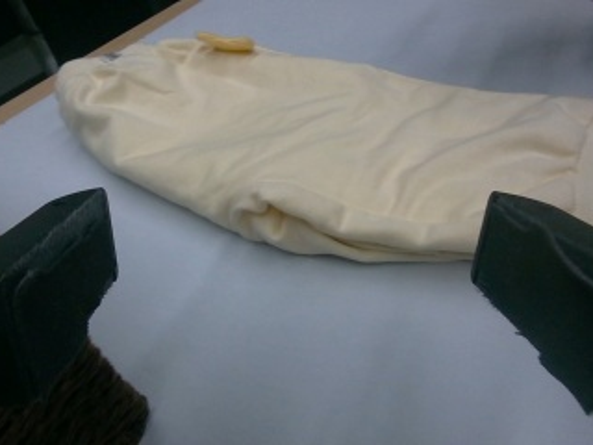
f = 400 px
Depth-wise, which is further back, pixel <97, 280> or pixel <315, 414>? My answer is pixel <315, 414>.
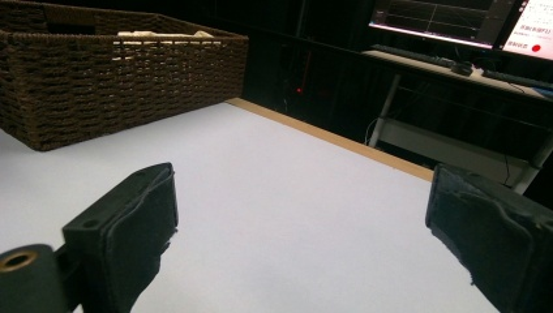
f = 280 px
Depth-wise, which is further back, pixel <378, 68> or pixel <281, 187>? My answer is pixel <378, 68>.
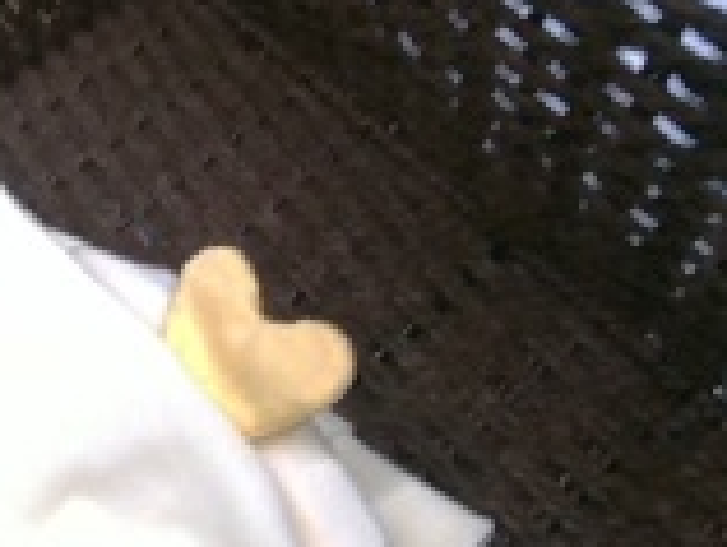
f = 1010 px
Depth-wise, which is further back, pixel <178, 257> or pixel <706, 521>? My answer is pixel <178, 257>.
